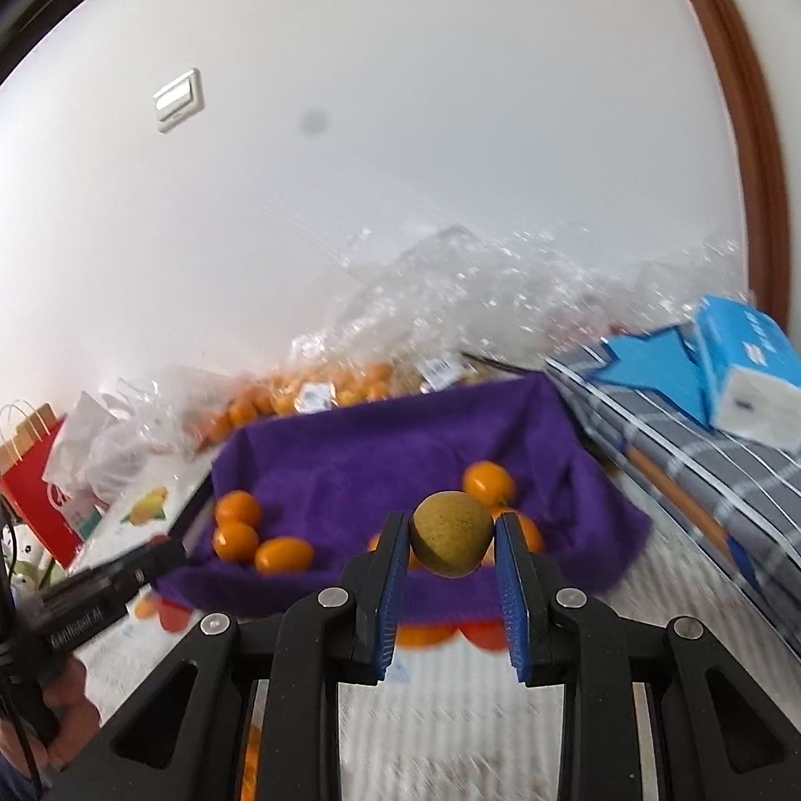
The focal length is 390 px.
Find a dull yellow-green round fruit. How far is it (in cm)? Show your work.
Location: (453, 529)
Endpoints: (430, 570), (468, 495)
Size in pixels = √((468 - 430)² + (570 - 495)²) = 84 px
True size ≈ 2.6 cm
Distance from the camera = focal length · true size / size in pixels = 390 · 2.6 / 84 = 12.1 cm
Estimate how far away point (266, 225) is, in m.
0.443
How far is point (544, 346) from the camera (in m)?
0.406
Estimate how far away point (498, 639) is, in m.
0.187
